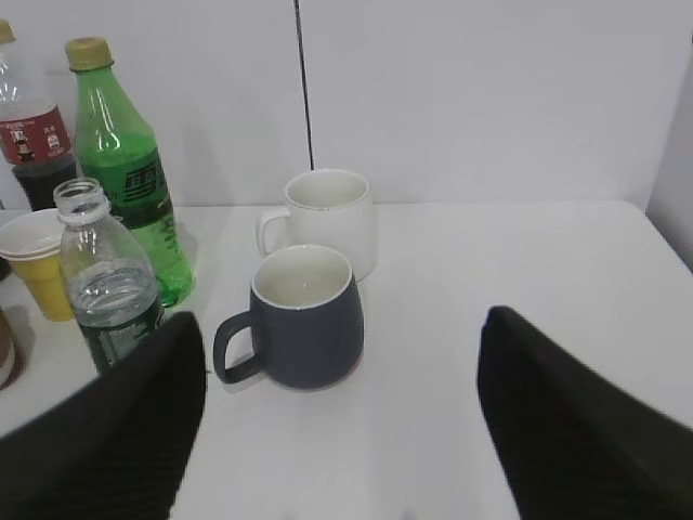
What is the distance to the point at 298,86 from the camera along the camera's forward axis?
1.864 ft

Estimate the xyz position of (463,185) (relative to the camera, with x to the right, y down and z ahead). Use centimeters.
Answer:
(13.5, -6.4, 62.2)

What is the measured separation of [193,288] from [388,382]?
223 mm

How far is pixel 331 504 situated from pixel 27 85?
18.47 inches

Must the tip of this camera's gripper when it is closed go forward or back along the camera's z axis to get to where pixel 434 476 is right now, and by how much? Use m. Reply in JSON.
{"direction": "forward", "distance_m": 0.226}

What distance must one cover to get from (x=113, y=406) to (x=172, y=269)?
16.70 inches

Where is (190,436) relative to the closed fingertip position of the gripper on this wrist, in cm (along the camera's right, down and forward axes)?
(-3.2, 1.5, -1.0)

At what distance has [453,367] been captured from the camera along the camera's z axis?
0.42 meters

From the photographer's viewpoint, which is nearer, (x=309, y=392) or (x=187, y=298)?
(x=309, y=392)

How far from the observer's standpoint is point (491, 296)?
0.48 metres

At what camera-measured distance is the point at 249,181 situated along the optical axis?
63.7 cm

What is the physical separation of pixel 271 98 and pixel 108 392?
526 mm

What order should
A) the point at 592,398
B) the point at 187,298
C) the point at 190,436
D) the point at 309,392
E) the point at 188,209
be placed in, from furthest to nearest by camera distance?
the point at 188,209 > the point at 187,298 > the point at 309,392 > the point at 190,436 > the point at 592,398

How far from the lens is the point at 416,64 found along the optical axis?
547mm

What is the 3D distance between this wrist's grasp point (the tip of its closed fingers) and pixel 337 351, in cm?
27.7

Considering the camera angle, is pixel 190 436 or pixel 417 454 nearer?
pixel 190 436

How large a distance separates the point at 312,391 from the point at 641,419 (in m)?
0.35

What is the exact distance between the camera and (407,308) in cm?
47.7

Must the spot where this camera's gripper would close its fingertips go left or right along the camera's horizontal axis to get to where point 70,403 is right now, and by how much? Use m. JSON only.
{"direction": "left", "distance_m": 0.042}

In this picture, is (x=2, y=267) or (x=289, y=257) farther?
(x=2, y=267)

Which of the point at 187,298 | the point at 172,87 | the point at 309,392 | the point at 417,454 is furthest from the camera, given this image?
the point at 172,87

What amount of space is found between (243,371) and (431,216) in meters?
0.30

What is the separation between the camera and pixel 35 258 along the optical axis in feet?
1.46

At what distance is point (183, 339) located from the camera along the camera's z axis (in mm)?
106

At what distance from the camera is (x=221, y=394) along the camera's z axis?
0.41m

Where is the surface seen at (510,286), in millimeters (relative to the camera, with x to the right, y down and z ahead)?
(150, 43, 494)

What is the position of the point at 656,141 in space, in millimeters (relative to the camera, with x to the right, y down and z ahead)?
(333, -107, 580)
